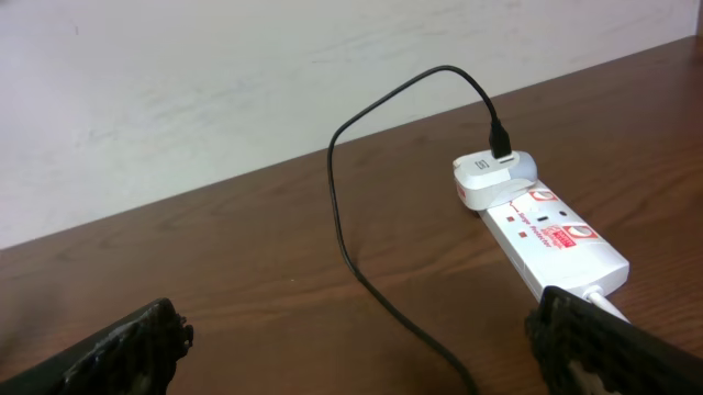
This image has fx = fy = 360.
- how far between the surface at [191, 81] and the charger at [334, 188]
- About 11.1 inches
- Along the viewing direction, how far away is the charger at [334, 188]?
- About 19.1 inches
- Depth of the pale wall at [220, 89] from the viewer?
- About 21.7 inches
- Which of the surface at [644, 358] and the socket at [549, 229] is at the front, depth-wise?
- The surface at [644, 358]
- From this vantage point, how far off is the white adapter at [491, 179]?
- About 12.5 inches
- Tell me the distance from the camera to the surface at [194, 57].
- About 20.6 inches
